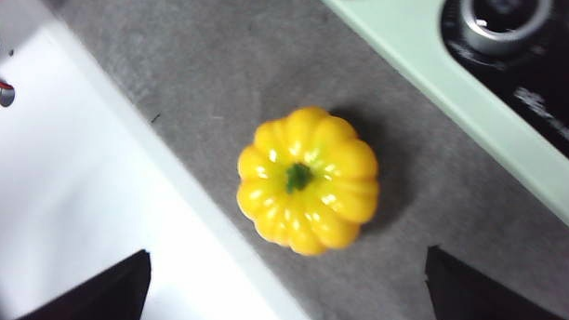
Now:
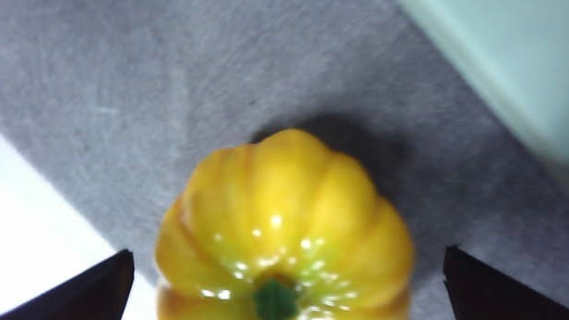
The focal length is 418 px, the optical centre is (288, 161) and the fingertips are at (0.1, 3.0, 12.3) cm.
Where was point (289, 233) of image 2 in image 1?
[302, 144]
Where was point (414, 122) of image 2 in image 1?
[386, 109]
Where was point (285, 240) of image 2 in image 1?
[300, 147]
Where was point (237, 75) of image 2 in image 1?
[288, 92]
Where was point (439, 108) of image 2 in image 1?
[400, 100]
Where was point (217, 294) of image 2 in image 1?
[267, 173]
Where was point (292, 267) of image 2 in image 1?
[303, 158]
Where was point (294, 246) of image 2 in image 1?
[304, 149]
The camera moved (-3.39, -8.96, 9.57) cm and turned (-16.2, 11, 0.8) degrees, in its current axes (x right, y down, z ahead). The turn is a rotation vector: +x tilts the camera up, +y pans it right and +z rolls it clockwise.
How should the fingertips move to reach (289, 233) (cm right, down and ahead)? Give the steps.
Match in image 1: (302, 144)
Lens distortion: small
Without the rotation = (302, 144) rotated by (16.2, -11, -0.8) degrees = (218, 20)
Disparity in y = 20 - 233 = -213 px
Pixels from centre = 20 - 161 = -141 px
Depth = (focal length * move down - pixels from centre * move ahead) / disparity = (418 * (-8.96) - (-141) * 9.57) / (-213) = (-3745.28 - (-1349.37)) / (-213) = -2395.91 / (-213) = 11.2 cm
Right of the camera = (x - centre x) * depth / focal length = (289 - 288) * 11.2 / 418 = 0.0 cm
Down from the camera = (y - centre y) * depth / focal length = (233 - 161) * 11.2 / 418 = 1.9 cm
From the fingertips = (right, down, depth) - fingertips = (0.0, 1.9, 11.2) - (0.1, 3.0, 12.3) = (-0.1, -1.1, -1.1) cm
If I closed now, would that point be between the fingertips? maybe
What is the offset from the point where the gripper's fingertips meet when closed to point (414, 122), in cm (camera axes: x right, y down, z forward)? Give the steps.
Match in image 1: (386, 109)
Lens distortion: small
Without the rotation = (386, 109) rotated by (16.2, -11, -0.8) degrees = (306, -17)
Disparity in y = -17 - 122 = -139 px
Pixels from centre = -17 - 161 = -178 px
Depth = (focal length * move down - pixels from centre * move ahead) / disparity = (418 * (-8.96) - (-178) * 9.57) / (-139) = (-3745.28 - (-1703.46)) / (-139) = -2041.82 / (-139) = 14.7 cm
Right of the camera = (x - centre x) * depth / focal length = (414 - 288) * 14.7 / 418 = 4.4 cm
Down from the camera = (y - centre y) * depth / focal length = (122 - 161) * 14.7 / 418 = -1.4 cm
From the fingertips = (right, down, depth) - fingertips = (4.4, -1.4, 14.7) - (0.1, 3.0, 12.3) = (4.3, -4.4, 2.4) cm
If I closed now, would that point be between the fingertips? no
